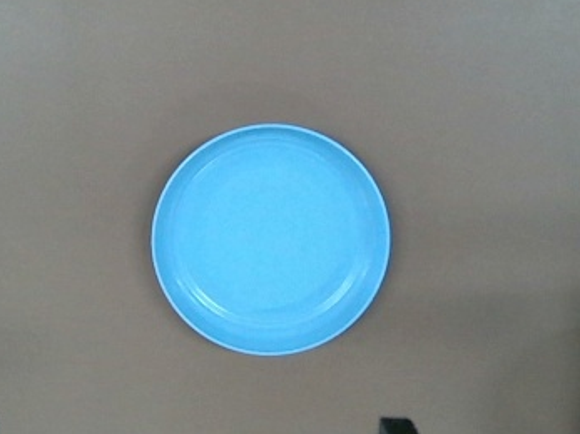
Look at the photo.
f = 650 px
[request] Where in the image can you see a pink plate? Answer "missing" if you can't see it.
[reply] missing
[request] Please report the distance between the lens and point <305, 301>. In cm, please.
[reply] 56.9 cm
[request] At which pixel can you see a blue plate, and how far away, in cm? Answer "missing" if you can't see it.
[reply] <273, 237>, 55.8 cm
